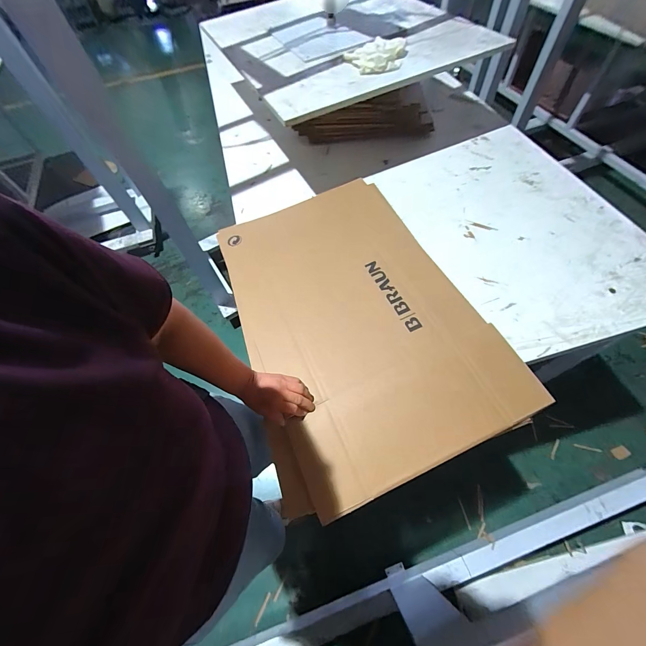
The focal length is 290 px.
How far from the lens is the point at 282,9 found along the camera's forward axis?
44.37 inches

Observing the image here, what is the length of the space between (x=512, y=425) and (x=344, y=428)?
0.307 m

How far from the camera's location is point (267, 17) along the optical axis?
3.746 feet

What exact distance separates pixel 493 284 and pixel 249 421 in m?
0.707

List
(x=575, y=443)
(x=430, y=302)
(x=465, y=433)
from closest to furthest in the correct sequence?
(x=465, y=433) → (x=430, y=302) → (x=575, y=443)

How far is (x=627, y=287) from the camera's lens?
742 mm

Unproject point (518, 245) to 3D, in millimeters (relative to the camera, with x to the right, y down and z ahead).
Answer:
(563, -222, 844)

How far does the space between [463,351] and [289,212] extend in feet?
2.063

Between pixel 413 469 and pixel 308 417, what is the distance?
212 millimetres

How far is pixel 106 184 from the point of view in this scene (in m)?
1.689

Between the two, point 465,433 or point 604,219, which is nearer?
point 465,433

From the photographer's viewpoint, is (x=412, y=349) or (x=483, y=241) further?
(x=483, y=241)

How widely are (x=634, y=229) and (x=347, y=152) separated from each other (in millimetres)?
972

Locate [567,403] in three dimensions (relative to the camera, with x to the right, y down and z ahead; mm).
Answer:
(1067, 352, 1279)

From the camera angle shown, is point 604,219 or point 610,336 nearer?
point 610,336

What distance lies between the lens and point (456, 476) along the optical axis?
3.698 feet

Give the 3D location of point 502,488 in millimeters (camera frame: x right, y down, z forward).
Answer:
(682, 627, 1114)

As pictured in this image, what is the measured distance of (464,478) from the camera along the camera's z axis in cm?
112.4

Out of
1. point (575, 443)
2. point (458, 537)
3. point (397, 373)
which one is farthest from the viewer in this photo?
point (575, 443)

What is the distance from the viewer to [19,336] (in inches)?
6.16

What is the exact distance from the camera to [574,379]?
1.325 m

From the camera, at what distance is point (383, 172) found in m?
1.070

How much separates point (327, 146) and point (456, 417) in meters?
1.124
